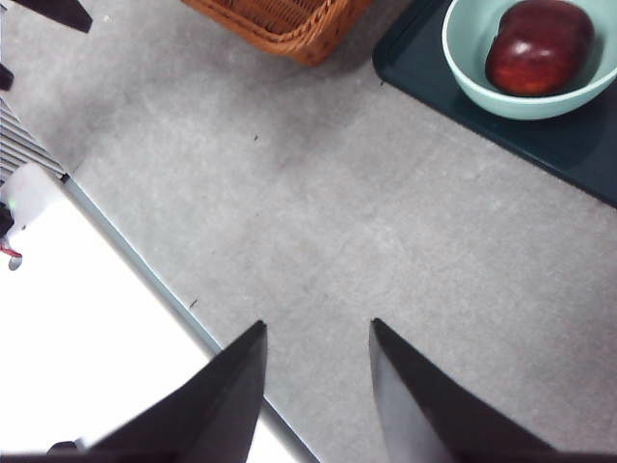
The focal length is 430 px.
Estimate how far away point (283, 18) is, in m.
0.425
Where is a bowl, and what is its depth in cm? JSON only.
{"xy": [472, 68], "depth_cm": 32.6}
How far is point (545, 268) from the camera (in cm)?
28.6
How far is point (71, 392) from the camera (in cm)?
37.5
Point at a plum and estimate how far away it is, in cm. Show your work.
Pixel: (539, 46)
Opposite edges: (497, 33), (583, 64)
Size in pixels = sqrt((583 - 497)**2 + (64 - 33)**2) = 91 px
Real size ~ 5.8 cm
Distance = focal length * real size / size in pixels = 430 * 5.8 / 91 = 27.4 cm
